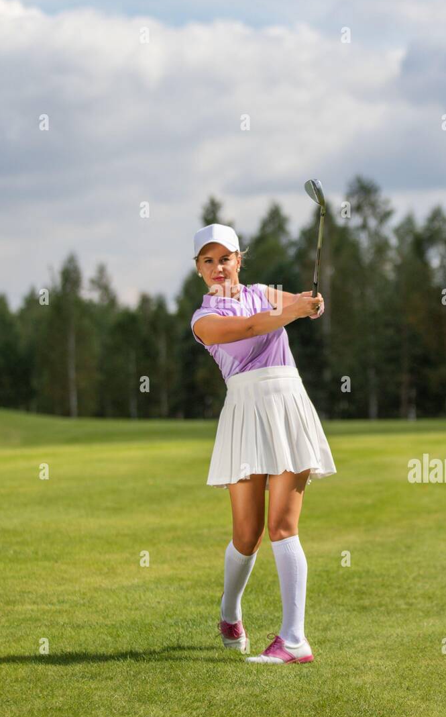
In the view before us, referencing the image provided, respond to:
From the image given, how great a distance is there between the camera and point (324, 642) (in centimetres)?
706

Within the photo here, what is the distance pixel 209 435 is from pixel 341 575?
30.4 m

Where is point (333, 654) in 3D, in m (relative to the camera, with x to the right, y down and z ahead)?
(0.71, 1.91, 6.70)

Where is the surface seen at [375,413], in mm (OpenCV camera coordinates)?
(10402, 3780, 70421)

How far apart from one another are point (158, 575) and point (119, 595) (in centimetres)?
97

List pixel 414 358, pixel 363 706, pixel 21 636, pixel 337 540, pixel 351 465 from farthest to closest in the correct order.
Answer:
pixel 414 358
pixel 351 465
pixel 337 540
pixel 21 636
pixel 363 706

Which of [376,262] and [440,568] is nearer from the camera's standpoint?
[440,568]

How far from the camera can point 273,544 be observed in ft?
21.2

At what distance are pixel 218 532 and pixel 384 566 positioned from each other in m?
2.55

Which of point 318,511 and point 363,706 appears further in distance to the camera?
point 318,511

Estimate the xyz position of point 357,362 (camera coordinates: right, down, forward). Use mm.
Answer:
(9042, 294, 69414)

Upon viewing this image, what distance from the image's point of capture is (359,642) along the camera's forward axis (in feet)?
23.1

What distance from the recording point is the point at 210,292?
648 centimetres

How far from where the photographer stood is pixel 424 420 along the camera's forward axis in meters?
54.2

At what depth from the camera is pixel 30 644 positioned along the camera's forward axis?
7.00 metres

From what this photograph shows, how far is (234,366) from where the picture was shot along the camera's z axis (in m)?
6.52

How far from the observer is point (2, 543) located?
36.1 feet

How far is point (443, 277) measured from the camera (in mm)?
68560

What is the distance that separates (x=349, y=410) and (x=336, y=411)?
3155mm

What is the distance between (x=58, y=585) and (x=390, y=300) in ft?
206

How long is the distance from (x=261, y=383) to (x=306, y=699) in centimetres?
187

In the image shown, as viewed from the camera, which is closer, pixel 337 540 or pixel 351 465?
pixel 337 540

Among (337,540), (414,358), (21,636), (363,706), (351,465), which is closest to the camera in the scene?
(363,706)
